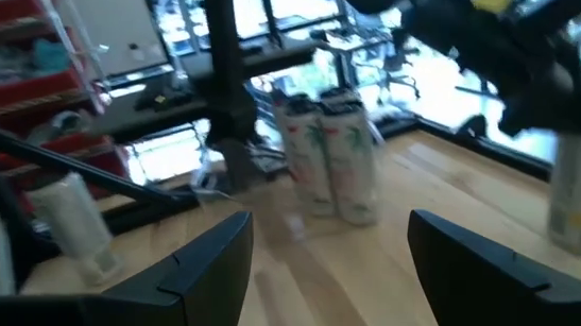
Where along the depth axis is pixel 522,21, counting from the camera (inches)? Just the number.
10.9
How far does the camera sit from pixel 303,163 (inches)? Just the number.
18.3
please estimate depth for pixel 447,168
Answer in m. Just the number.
0.538
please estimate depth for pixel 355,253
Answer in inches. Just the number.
16.4
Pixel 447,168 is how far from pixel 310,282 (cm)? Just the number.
30.0
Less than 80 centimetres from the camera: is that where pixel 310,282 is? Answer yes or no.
yes
